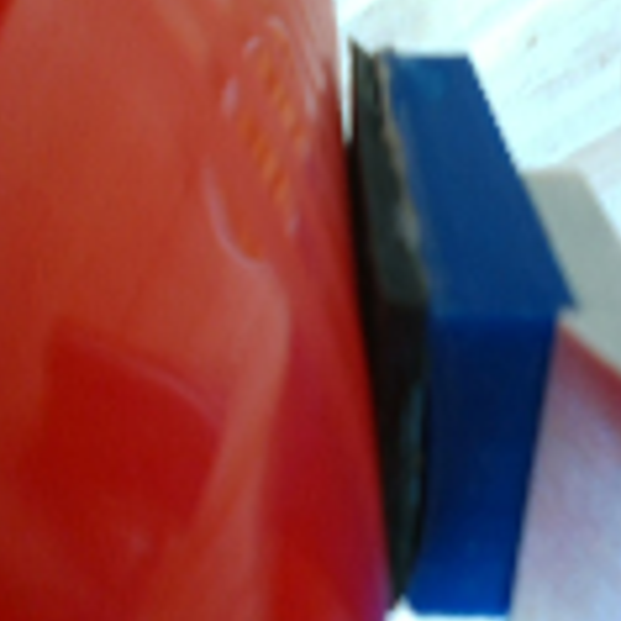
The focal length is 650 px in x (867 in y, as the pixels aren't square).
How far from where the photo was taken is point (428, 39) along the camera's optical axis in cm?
41.6

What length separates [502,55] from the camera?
0.423m

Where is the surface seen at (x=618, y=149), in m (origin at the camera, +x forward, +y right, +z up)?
(0.455, 0.214, 0.084)

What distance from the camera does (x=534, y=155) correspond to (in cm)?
45.3

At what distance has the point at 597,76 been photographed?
0.432 metres

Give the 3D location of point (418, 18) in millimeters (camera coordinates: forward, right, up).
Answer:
(409, 67, 137)

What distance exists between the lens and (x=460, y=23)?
41.3 centimetres

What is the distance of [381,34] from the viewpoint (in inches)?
16.24

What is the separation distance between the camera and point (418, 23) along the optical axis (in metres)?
0.411

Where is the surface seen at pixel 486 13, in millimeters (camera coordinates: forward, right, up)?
(411, 110, 140)

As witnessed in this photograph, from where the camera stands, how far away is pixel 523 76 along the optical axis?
429 mm

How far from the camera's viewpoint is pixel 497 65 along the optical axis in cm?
42.5
